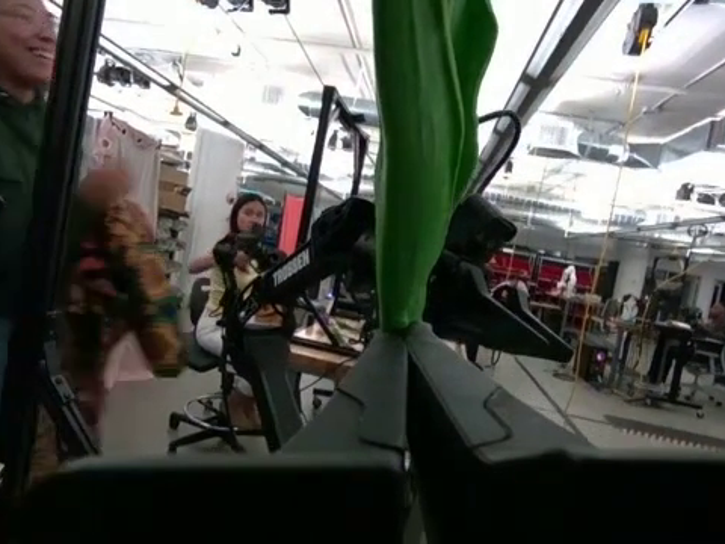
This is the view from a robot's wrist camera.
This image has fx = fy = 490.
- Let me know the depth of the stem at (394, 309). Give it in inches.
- about 4.2 inches
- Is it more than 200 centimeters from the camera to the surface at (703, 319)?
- yes
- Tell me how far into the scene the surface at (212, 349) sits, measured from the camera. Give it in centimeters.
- about 227.6 centimeters
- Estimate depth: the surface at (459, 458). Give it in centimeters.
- about 6.4 centimeters
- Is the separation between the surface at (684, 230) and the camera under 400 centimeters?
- no
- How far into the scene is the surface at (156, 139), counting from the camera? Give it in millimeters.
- about 3356 millimeters
